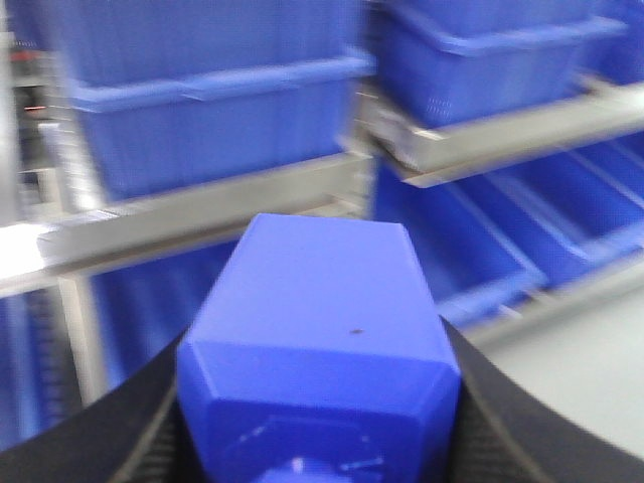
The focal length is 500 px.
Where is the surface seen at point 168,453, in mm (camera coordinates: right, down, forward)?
(-23, 35, 75)

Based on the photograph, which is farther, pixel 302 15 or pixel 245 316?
pixel 302 15

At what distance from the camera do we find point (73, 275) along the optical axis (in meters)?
0.690

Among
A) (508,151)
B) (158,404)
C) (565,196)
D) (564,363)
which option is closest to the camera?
(158,404)

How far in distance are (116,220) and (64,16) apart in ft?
0.835

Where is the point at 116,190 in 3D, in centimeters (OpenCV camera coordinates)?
(-27.0, -4.5, 65.9)

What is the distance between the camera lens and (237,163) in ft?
2.322

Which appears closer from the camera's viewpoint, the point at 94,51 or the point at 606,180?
the point at 94,51

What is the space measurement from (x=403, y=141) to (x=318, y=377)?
0.809 metres

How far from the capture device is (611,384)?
54.58 inches

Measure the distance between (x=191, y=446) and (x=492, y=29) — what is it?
810 millimetres

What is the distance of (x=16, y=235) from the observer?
0.619m

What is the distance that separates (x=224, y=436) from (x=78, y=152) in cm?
72.3

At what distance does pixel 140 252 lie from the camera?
71.1cm

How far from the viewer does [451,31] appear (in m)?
0.754

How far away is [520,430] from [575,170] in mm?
1729

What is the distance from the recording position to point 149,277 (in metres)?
1.167

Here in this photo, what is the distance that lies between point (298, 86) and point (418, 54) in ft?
0.899

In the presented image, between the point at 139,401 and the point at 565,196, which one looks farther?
the point at 565,196

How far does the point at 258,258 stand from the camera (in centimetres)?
11.9

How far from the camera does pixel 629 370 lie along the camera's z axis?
1.433 m

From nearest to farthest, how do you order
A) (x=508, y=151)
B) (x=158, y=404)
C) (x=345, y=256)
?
(x=158, y=404)
(x=345, y=256)
(x=508, y=151)

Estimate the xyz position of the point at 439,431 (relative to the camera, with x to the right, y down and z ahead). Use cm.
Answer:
(1.9, 3.4, 8.2)
